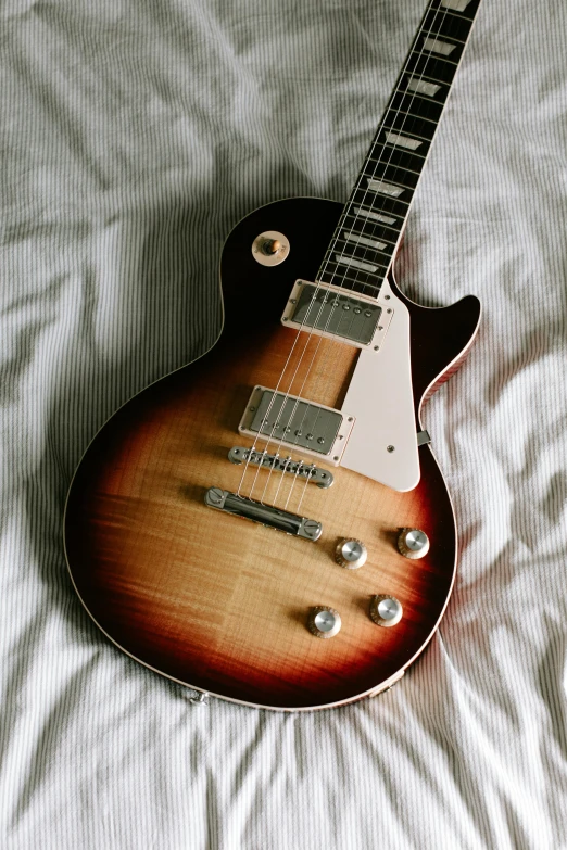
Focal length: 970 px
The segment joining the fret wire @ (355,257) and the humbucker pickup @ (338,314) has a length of 6.3 centimeters.
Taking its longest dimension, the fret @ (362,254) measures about 5.6 centimeters.
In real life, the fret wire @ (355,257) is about 5.4 centimeters long.
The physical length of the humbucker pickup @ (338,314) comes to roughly 8.9 centimeters.
